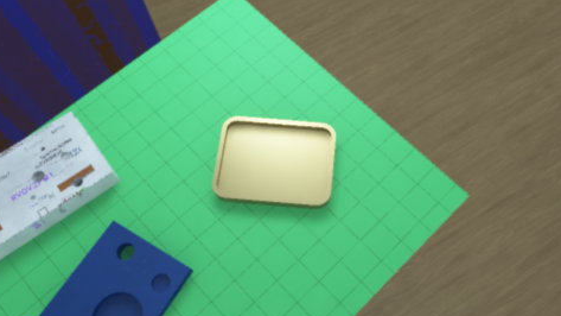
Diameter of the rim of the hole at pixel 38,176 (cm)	1.3
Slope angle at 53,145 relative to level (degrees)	0
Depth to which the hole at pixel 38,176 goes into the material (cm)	0.8
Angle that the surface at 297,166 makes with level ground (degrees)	0
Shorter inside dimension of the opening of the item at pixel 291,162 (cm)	8.4
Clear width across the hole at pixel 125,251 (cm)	1.7
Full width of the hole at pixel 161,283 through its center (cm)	1.8
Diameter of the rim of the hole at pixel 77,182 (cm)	1.0
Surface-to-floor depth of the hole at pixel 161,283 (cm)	0.5
